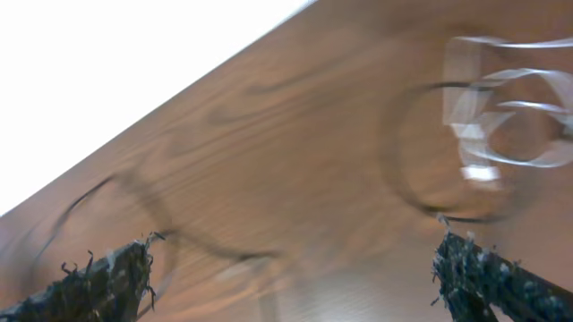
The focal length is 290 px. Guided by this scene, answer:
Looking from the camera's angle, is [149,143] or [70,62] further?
[149,143]

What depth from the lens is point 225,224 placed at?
429 millimetres

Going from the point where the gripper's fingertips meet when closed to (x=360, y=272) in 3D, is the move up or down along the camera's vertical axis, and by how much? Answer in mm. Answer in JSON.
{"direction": "down", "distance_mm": 101}

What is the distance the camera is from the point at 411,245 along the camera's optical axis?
13.06 inches

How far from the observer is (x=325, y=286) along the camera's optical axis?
36.3 centimetres

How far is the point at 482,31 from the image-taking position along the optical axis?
33.1 cm

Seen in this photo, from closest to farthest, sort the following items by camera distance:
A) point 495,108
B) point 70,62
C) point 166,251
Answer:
point 495,108
point 70,62
point 166,251

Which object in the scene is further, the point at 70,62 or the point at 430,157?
the point at 70,62

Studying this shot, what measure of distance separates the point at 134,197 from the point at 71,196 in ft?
0.565

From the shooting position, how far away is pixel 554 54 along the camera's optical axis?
0.303 metres

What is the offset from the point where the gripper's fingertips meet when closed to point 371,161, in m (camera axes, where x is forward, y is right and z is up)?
(0.266, 0.109, 0.033)

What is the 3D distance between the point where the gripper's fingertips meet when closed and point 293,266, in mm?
306

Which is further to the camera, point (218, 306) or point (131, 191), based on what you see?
point (131, 191)

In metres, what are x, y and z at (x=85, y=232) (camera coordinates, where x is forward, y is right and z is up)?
(0.540, -0.372, -0.136)

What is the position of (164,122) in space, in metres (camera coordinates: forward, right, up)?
(0.500, -0.206, 0.063)

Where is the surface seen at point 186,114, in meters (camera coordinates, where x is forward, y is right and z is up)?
(0.483, -0.162, 0.076)

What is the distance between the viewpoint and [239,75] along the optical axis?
0.453m

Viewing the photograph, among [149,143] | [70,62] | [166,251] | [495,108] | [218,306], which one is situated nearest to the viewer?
[495,108]

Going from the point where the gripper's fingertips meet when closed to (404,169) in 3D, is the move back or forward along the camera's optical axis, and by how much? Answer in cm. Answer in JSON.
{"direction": "forward", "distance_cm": 25.0}

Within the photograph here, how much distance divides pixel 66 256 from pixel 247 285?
1.298ft

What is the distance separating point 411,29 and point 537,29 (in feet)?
0.417

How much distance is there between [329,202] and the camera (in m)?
0.374

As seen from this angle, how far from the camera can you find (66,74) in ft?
1.248

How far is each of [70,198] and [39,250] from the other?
133mm

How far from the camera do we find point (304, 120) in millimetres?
401

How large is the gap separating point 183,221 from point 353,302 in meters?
0.275

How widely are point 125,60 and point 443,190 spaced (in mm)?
438
